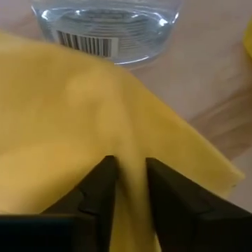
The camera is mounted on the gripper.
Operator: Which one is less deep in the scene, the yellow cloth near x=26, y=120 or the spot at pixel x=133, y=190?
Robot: The nearer one is the spot at pixel x=133, y=190.
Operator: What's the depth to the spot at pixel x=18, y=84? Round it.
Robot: The spot at pixel x=18, y=84 sits about 0.12 m away.
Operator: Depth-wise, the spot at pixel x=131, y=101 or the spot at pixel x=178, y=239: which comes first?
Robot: The spot at pixel x=178, y=239, by the look of it.
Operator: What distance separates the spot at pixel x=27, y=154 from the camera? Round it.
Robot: That's 0.11 m.
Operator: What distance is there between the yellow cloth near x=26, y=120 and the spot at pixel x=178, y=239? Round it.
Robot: Straight line: 0.09 m.
